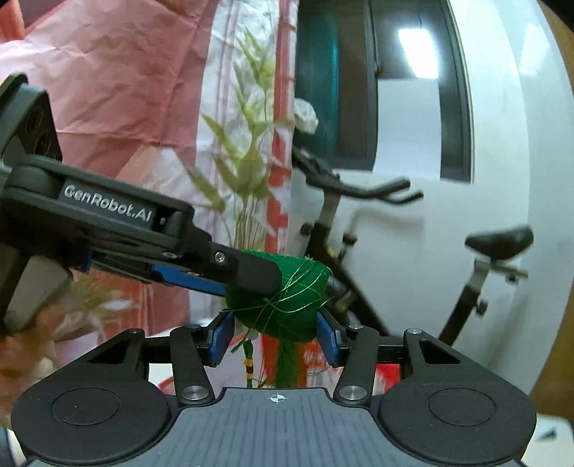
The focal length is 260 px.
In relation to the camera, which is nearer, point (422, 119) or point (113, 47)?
point (113, 47)

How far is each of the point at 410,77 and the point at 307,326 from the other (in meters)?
1.459

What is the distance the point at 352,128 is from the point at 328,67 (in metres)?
0.476

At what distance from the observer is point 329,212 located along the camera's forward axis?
95.1cm

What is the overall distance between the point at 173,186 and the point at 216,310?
0.372 m

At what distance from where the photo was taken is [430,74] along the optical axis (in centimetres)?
95.9

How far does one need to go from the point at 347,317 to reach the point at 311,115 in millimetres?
1023

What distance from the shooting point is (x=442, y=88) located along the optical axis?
0.941 m

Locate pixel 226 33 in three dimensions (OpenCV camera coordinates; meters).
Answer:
(-0.129, -0.599, 0.551)

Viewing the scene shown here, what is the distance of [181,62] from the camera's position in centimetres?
48.2

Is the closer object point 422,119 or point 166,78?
point 166,78

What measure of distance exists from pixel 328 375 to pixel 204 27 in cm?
82.5

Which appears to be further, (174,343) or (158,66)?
(158,66)

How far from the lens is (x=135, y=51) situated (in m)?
0.386

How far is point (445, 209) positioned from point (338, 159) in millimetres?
654

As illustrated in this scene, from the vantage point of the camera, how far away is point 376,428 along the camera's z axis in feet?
0.143

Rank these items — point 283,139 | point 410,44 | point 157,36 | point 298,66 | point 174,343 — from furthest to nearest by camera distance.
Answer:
point 298,66 > point 410,44 > point 283,139 > point 157,36 > point 174,343

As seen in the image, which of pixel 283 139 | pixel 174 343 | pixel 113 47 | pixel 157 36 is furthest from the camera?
pixel 283 139

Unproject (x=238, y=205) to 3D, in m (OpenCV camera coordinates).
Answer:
(-0.098, -0.126, 0.734)

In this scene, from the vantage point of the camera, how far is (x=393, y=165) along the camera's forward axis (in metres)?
1.157

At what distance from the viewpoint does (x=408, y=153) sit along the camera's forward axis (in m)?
1.102

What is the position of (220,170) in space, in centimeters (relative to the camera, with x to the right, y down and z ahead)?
(-13.6, -20.6, 66.0)

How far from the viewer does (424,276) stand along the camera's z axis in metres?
1.002
